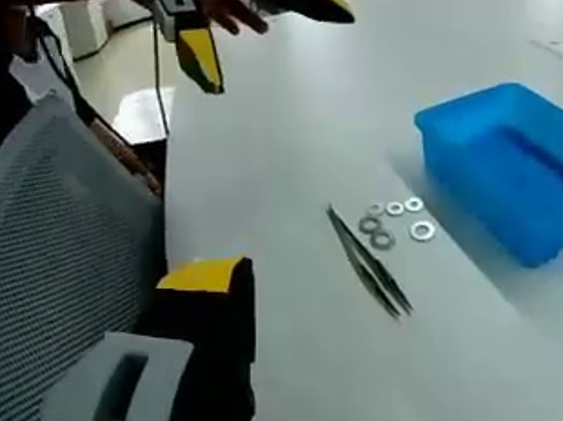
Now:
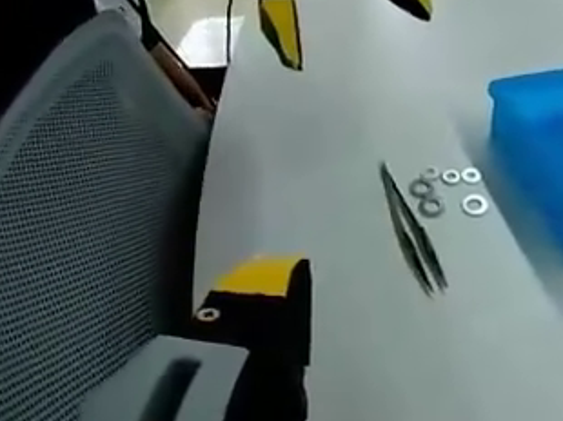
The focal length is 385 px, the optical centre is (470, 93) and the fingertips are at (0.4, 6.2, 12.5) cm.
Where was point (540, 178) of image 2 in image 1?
[477, 195]
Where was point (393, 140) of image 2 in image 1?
[334, 184]
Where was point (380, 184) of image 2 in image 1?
[330, 226]
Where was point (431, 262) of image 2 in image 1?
[392, 290]
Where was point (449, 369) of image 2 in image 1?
[429, 382]
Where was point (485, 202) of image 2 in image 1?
[432, 226]
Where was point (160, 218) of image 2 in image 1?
[130, 291]
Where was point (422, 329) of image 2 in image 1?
[393, 350]
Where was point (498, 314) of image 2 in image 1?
[463, 325]
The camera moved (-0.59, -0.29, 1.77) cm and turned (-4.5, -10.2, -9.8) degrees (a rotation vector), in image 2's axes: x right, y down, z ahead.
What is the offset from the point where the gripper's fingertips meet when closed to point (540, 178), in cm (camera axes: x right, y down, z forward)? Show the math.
Same point in image 1: (477, 195)
Lens distortion: too large to triangulate
Depth by eye ≈ 26.6 cm
Right of the camera ≈ 4.9 cm
Down from the camera ≈ 6.1 cm
Offset = (right, down, depth) − fingertips = (4.9, 6.1, 26.6) − (0.4, 6.2, 12.5) = (4.5, -0.1, 14.1) cm
Would closing now pinch that exact spot? no
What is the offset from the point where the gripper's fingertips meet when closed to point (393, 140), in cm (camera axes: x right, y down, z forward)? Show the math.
Same point in image 1: (334, 184)
Lens distortion: small
With the camera's turn undone = (334, 184) rotated by (4.5, 10.2, 9.8) degrees = (398, 132)
Shift in y = 132 − 140 = -8 px, too small to triangulate
Depth by eye ≈ 32.9 cm
Right of the camera ≈ -6.8 cm
Down from the camera ≈ 4.1 cm
Offset = (right, down, depth) − fingertips = (-6.8, 4.1, 32.9) − (0.4, 6.2, 12.5) = (-7.2, -2.1, 20.4) cm
Would closing now pinch that exact spot? no
